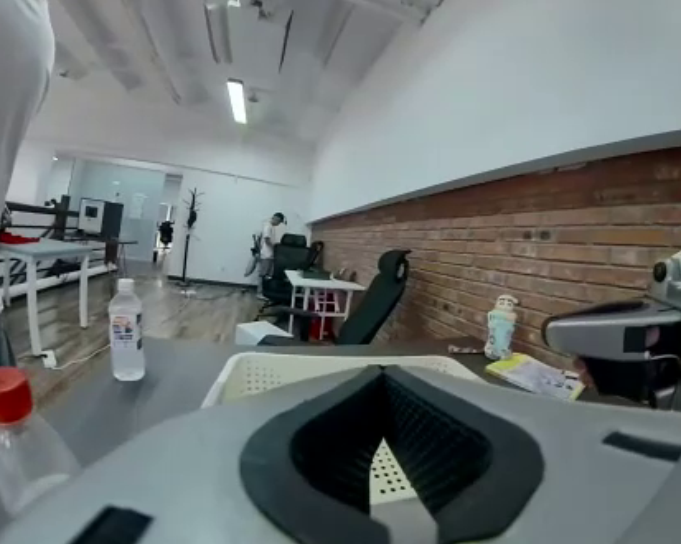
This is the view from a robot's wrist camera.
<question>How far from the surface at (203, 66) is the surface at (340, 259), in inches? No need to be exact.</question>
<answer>142 in</answer>
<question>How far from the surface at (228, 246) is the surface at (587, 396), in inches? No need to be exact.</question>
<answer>198 in</answer>
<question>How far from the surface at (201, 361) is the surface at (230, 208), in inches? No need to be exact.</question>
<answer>177 in</answer>
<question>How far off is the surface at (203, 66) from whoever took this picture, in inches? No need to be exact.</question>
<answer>113 in</answer>
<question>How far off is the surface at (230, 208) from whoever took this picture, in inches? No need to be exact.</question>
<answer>177 in</answer>
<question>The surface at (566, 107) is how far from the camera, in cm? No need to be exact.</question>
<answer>46 cm</answer>
